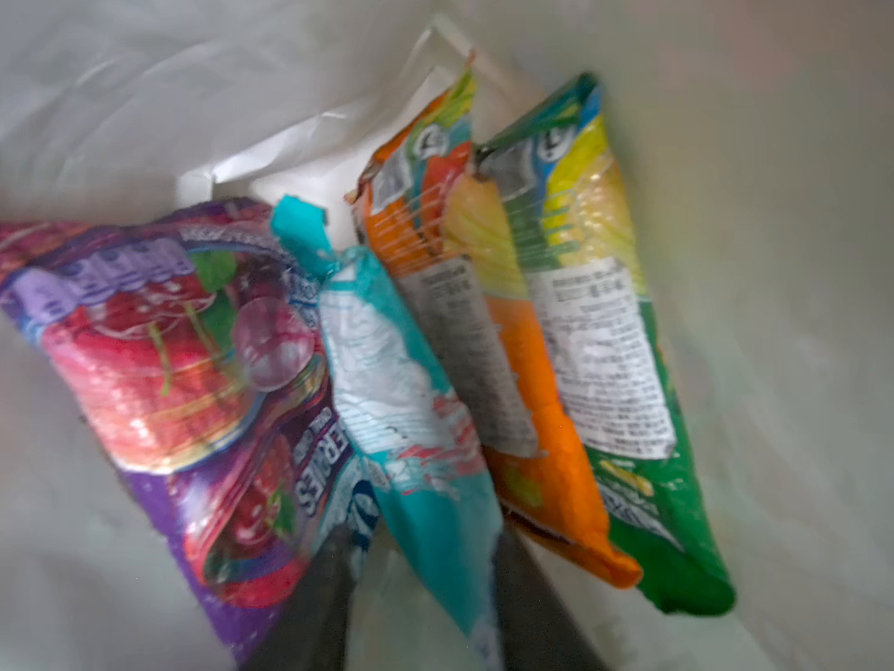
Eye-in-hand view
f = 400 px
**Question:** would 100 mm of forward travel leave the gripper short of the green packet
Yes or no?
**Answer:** no

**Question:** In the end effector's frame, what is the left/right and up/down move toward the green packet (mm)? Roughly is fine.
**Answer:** 38 right and 72 up

